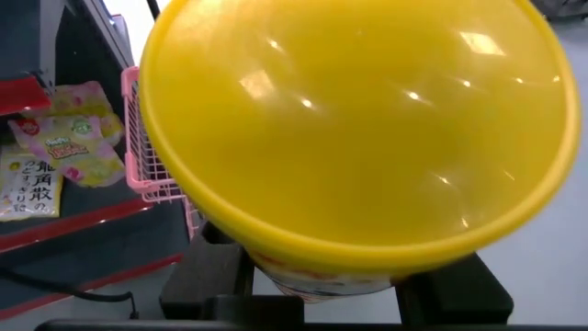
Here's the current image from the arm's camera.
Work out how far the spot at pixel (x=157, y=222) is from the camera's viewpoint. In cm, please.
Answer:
110.4
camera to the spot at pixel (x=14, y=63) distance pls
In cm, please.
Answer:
39.2
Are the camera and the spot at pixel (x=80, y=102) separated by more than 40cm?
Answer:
yep
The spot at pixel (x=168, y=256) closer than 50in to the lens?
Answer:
yep
